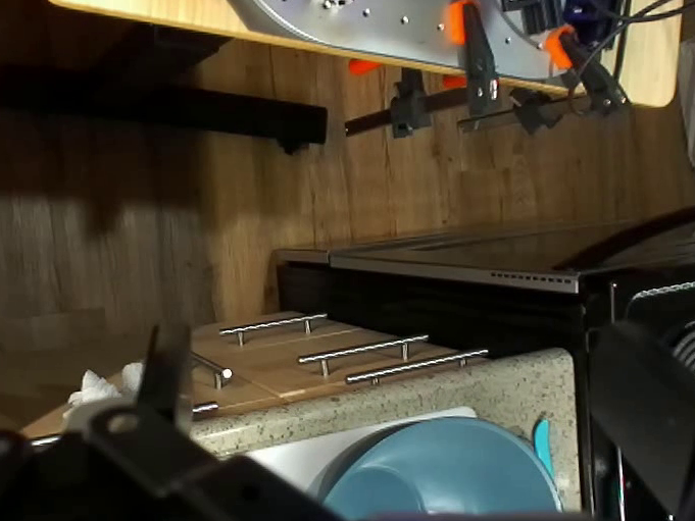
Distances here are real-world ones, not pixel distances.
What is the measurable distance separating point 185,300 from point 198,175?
265 mm

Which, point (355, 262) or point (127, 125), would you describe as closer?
point (355, 262)

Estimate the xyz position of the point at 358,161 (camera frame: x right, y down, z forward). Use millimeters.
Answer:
(22, -229, 1756)

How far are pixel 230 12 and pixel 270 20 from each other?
36 millimetres

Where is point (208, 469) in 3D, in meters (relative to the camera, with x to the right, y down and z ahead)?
(-0.018, 0.027, 0.094)

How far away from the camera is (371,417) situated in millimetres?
781

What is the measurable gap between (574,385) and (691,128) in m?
1.583

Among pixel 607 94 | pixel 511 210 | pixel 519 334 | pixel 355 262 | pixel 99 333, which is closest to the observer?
pixel 607 94

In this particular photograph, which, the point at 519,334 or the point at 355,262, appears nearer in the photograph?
the point at 519,334

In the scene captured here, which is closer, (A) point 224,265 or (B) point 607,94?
(B) point 607,94

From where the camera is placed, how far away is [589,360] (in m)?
0.903

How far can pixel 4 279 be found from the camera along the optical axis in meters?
1.366

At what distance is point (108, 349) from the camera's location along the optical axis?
1.364m

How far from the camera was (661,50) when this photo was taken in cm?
86.6

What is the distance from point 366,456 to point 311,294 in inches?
35.35

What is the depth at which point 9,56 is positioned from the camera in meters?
1.351

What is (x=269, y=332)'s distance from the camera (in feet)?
4.378

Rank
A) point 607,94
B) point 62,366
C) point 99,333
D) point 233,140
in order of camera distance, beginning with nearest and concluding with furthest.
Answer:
point 607,94 < point 62,366 < point 99,333 < point 233,140

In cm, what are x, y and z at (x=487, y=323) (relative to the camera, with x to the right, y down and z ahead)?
(18.6, 8.6, 104.2)

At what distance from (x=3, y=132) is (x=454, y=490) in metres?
1.064

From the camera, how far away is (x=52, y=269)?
4.631 feet

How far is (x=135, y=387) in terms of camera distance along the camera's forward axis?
77.7 cm

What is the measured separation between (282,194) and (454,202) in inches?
18.57
